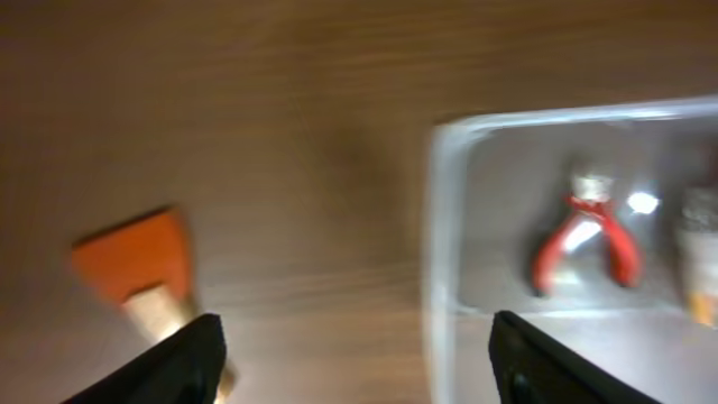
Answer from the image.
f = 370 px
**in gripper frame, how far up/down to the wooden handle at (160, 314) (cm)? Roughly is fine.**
14 centimeters down.

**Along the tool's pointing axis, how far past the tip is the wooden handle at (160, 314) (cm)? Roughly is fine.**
~15 centimeters.

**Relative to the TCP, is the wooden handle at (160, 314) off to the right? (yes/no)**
No.

